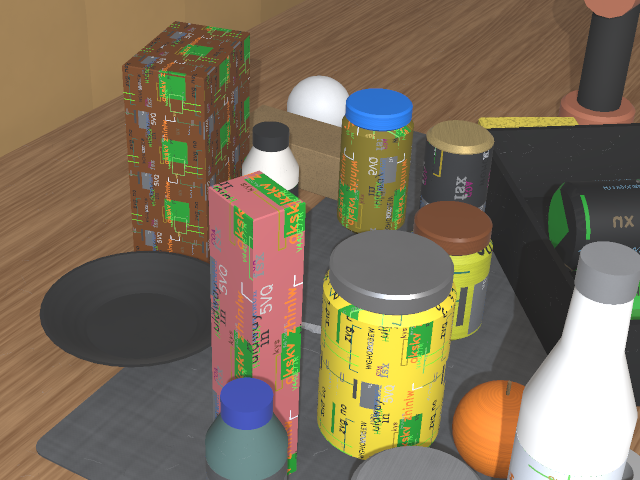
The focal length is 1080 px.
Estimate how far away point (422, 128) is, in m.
1.15
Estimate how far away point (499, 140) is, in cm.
98.5
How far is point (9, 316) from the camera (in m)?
0.84
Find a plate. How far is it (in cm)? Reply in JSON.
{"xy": [131, 309], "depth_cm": 84.8}
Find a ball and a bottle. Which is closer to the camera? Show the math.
Ball: pixel (319, 100), depth: about 107.1 cm
Bottle: pixel (584, 379), depth: about 53.8 cm
Depths: 53.8 < 107.1
Closer to the camera: bottle
